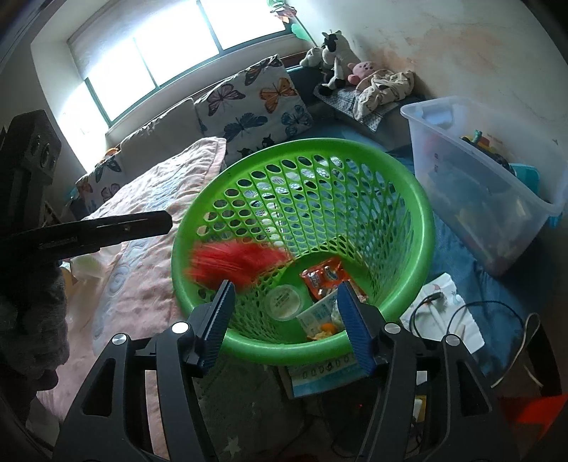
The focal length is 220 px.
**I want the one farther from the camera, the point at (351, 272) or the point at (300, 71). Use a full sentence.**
Between the point at (351, 272) and the point at (300, 71), the greater distance from the camera belongs to the point at (300, 71).

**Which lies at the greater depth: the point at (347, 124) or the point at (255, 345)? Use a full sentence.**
Of the point at (347, 124) and the point at (255, 345), the one sitting further away is the point at (347, 124).

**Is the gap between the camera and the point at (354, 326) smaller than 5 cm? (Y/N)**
N

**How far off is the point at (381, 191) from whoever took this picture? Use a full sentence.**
The photo places the point at (381, 191) at a depth of 24.0 cm.

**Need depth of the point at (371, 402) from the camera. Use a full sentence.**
The estimated depth of the point at (371, 402) from the camera is 26.9 cm.

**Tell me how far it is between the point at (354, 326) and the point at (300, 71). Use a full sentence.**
The point at (300, 71) lies at a distance from the point at (354, 326) of about 135.9 cm.

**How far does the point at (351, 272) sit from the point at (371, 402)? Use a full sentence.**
The 3D distance between the point at (371, 402) and the point at (351, 272) comes to 25.4 cm.

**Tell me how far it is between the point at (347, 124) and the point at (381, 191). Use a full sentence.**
The distance separating the point at (347, 124) and the point at (381, 191) is roughly 95.3 cm.

